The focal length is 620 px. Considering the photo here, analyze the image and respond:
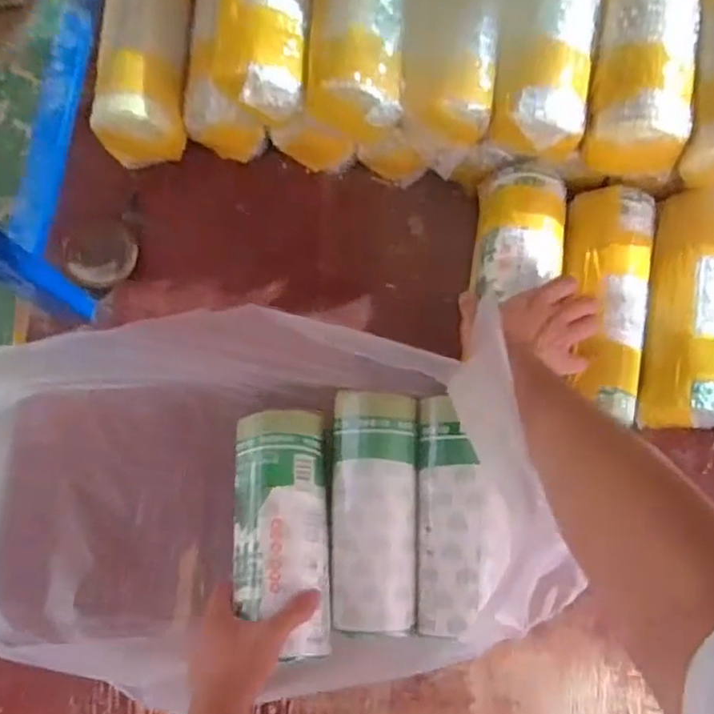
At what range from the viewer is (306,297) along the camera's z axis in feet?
2.52

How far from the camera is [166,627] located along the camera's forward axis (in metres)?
0.63

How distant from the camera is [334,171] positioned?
76.9cm

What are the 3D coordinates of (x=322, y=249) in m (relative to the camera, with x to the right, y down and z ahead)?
(-0.041, -0.124, 0.774)

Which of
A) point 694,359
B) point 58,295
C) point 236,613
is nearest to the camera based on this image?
point 236,613

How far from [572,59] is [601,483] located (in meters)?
0.46

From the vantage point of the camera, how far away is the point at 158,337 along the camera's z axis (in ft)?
1.98

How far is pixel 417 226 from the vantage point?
0.76 metres

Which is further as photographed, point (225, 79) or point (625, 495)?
point (225, 79)

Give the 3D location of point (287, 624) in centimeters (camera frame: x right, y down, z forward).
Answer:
(-6.0, 23.1, 50.2)

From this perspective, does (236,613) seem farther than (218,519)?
No

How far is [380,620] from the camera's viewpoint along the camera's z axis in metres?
0.56

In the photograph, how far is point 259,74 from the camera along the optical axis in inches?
24.90

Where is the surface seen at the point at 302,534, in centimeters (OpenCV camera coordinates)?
(-5.1, 16.9, 56.0)

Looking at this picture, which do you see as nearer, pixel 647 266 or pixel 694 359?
pixel 694 359

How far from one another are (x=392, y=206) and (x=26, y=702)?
2.246 feet

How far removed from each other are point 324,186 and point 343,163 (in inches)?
1.40

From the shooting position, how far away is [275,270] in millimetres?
772

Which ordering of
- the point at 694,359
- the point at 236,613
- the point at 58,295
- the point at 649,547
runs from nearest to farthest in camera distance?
1. the point at 649,547
2. the point at 236,613
3. the point at 694,359
4. the point at 58,295

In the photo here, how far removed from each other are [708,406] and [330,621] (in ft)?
1.39

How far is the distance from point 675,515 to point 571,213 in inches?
17.39

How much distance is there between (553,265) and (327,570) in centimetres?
38.9

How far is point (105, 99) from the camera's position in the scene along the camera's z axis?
712 mm
